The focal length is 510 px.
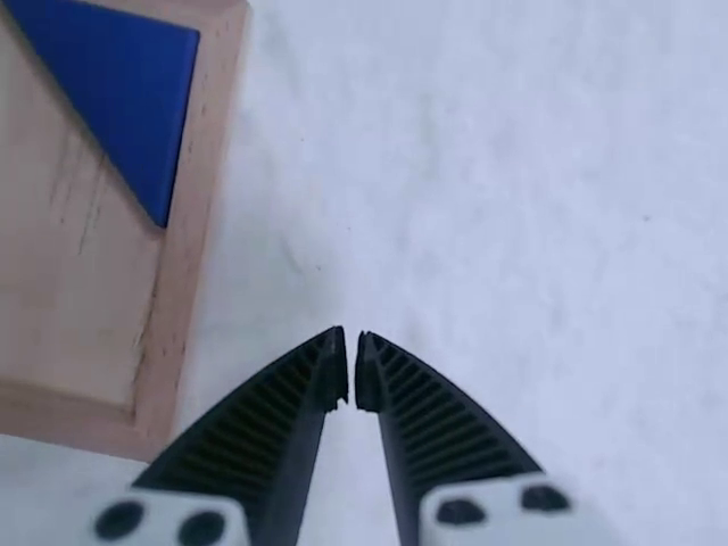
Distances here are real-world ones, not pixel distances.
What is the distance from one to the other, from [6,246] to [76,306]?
23mm

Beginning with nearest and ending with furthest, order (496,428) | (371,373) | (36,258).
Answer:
(496,428), (371,373), (36,258)

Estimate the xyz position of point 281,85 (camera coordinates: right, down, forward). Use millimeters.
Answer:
(-25, -48, 132)

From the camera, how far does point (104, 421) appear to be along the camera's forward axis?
0.453 feet

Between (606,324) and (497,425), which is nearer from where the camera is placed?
(497,425)

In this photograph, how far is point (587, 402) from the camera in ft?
0.485

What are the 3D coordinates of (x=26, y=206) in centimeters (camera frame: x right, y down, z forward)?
(-9.0, -1.7, 13.1)

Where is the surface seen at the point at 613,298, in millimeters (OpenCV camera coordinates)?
(66, 7, 145)

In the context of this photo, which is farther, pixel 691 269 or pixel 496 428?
pixel 691 269

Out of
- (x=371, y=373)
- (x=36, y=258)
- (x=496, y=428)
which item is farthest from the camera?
(x=36, y=258)

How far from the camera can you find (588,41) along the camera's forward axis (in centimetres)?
13.5

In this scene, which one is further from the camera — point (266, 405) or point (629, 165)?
point (629, 165)

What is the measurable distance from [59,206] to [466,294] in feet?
0.358

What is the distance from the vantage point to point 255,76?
13.2 centimetres

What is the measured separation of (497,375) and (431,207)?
2.02 inches

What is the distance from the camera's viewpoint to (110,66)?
12.1cm

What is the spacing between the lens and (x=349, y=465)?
0.147 m

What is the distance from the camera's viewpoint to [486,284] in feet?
0.466

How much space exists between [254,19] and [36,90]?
0.057m

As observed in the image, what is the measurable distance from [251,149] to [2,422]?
9.7 cm

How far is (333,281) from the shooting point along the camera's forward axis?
13.9cm

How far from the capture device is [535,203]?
0.140 m

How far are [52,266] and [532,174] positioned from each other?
12.9cm
